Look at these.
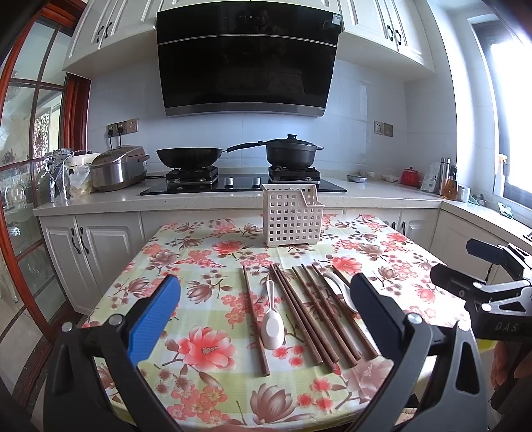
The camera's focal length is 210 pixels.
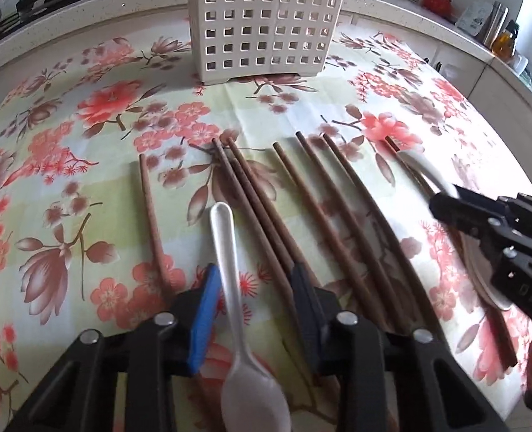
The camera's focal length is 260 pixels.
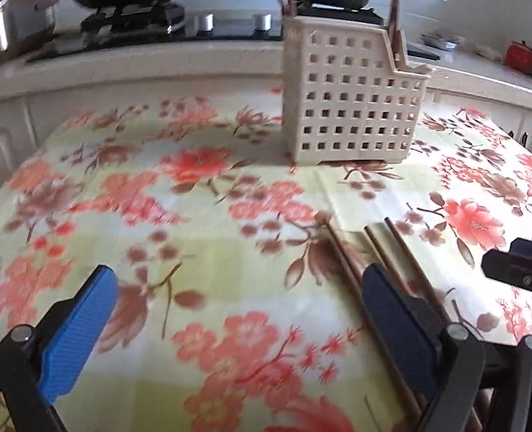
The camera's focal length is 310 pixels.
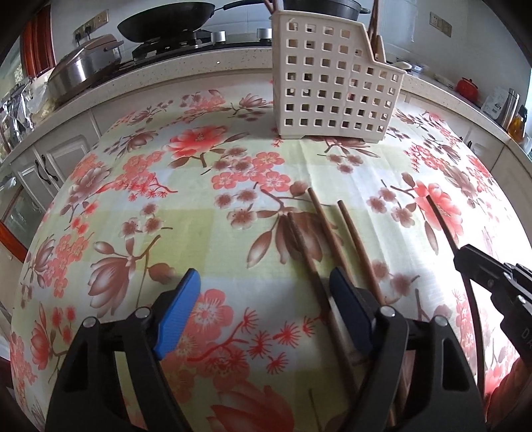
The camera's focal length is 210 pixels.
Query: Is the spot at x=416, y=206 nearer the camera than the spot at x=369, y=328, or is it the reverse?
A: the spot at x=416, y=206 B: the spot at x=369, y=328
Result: B
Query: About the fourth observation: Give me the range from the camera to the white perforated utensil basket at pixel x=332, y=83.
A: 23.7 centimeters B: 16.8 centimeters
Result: B
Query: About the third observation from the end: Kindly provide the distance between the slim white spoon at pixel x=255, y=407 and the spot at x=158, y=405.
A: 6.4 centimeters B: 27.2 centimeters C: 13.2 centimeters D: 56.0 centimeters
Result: A
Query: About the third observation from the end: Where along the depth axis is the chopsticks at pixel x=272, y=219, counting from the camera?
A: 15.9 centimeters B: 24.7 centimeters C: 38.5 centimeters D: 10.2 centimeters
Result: A
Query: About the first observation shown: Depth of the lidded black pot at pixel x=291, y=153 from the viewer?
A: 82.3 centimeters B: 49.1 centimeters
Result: A
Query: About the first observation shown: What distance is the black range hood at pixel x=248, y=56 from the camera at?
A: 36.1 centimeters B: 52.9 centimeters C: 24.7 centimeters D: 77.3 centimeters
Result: D
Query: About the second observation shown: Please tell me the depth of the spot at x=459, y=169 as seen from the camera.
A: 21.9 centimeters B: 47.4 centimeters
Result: A
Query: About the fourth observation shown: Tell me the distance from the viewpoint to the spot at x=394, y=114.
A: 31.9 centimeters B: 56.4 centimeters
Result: A
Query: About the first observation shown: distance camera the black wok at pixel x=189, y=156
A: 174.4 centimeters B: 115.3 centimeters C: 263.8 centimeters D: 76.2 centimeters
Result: D
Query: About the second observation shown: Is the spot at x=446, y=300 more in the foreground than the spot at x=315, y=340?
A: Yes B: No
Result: B
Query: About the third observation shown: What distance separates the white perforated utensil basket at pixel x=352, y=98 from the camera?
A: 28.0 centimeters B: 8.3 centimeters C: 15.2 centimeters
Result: A
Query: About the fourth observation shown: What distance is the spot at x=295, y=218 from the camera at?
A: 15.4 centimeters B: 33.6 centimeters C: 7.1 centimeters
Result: A
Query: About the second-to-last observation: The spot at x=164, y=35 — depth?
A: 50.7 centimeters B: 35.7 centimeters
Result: A
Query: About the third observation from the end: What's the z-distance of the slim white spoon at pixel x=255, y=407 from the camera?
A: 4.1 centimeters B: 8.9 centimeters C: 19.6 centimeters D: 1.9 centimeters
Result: B
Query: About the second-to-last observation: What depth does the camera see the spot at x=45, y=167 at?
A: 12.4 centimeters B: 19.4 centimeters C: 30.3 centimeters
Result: C
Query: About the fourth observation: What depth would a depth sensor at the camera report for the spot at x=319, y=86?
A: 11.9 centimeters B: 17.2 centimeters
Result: B
